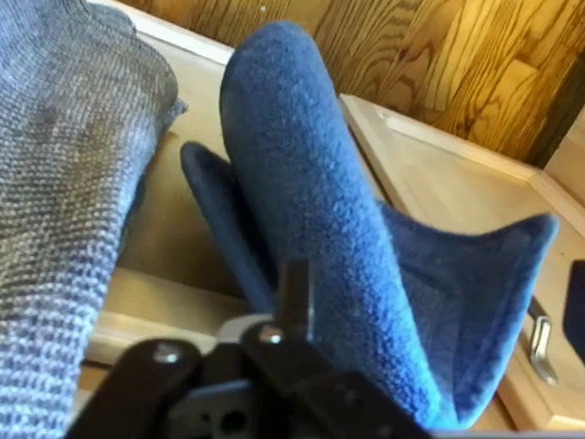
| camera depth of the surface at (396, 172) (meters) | 0.614 |
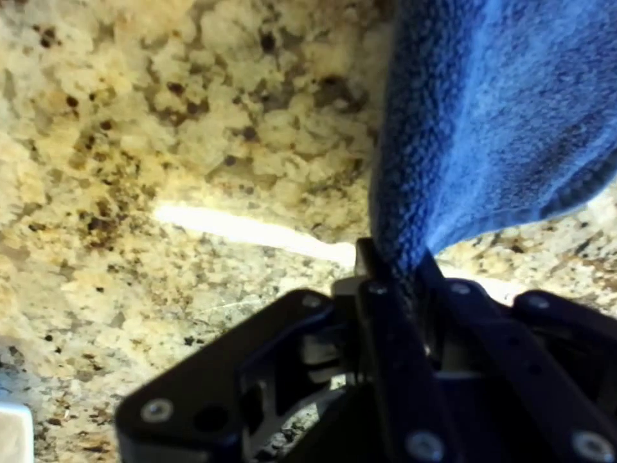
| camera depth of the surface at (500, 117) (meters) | 0.187 |
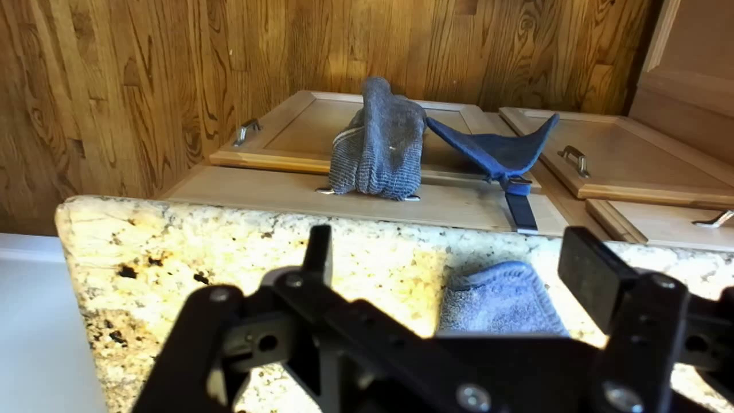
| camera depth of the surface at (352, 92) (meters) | 1.272 |
